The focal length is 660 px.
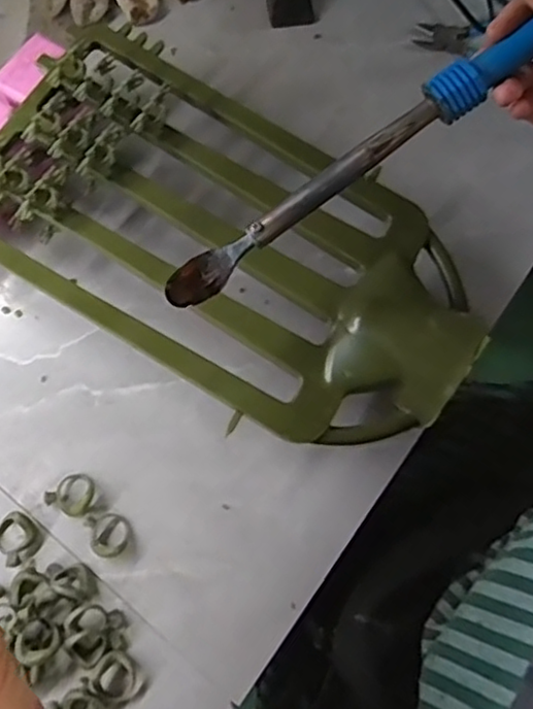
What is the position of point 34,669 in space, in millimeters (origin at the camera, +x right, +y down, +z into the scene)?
(-133, 176, 412)

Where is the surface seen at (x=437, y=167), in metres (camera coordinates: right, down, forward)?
(0.134, -0.147, 0.504)

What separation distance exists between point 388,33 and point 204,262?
0.32 meters

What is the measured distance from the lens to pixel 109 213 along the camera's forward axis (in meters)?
0.49

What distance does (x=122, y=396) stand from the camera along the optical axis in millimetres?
461

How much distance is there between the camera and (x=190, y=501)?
17.62 inches

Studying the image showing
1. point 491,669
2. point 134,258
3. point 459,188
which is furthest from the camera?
point 459,188

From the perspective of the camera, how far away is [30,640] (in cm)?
42.1

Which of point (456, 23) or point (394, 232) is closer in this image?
point (394, 232)

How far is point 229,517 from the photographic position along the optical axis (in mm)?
445

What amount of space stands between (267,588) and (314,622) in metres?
0.06

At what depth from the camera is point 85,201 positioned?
0.50 metres

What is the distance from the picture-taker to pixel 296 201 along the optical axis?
13.74 inches

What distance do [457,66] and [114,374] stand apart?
0.29m

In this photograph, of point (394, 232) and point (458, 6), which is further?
point (458, 6)

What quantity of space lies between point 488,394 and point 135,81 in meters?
0.37

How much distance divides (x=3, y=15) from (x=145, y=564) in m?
0.41

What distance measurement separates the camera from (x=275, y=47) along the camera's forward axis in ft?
1.76

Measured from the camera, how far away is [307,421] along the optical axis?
0.41m

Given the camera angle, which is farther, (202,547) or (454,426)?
(454,426)

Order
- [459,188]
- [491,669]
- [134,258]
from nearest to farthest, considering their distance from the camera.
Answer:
[491,669] → [134,258] → [459,188]

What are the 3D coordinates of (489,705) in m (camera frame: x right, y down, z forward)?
(0.104, 0.160, 0.339)

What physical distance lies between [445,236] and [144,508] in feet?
0.96
